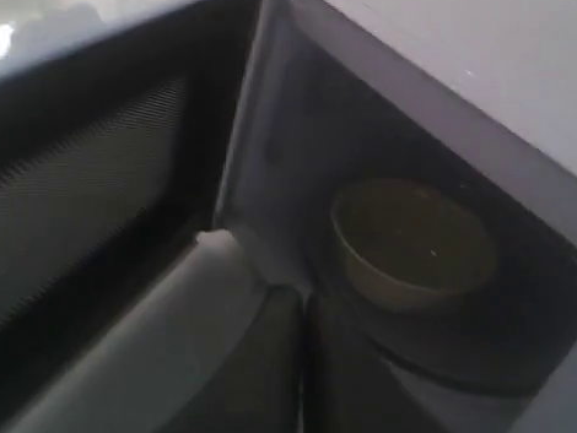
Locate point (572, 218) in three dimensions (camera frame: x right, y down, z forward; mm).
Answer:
(123, 1, 263)

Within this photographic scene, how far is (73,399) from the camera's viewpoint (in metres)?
0.416

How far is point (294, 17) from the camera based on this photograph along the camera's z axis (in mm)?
377

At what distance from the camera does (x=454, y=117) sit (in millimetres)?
302

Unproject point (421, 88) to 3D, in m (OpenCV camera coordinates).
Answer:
(0.070, -0.067, 0.314)

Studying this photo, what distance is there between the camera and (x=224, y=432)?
72mm

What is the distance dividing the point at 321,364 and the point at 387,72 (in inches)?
10.48

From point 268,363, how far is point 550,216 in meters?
0.220

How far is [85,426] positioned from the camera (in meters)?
0.403

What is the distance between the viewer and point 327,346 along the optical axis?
9.4 cm

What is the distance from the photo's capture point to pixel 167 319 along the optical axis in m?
0.480

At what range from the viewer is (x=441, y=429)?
0.075 m

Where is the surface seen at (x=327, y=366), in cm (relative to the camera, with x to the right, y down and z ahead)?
(0.6, 2.1, 8.9)

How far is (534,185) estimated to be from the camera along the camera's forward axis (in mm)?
274

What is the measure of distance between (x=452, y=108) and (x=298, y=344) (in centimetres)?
23.2
